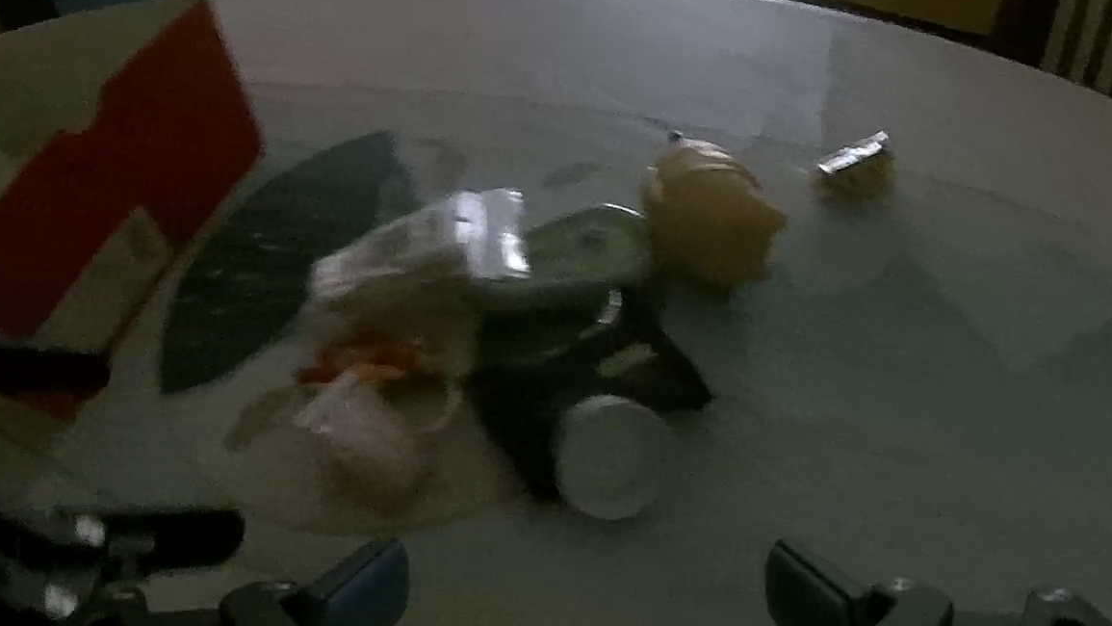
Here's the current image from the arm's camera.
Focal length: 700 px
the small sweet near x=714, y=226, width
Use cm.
5.6

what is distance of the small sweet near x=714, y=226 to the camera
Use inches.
10.3

